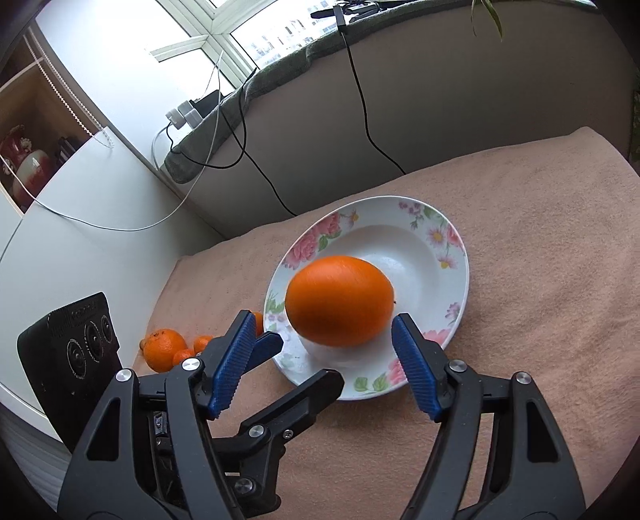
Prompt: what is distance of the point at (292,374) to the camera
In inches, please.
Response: approx. 6.7 in

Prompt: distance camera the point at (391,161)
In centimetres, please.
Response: approx. 40.7 cm

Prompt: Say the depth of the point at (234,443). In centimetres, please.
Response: approx. 7.3 cm

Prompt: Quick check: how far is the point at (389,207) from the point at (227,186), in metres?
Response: approx. 0.414 m

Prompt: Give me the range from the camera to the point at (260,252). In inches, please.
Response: approx. 13.7 in

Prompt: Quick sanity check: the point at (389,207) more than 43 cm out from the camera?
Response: no

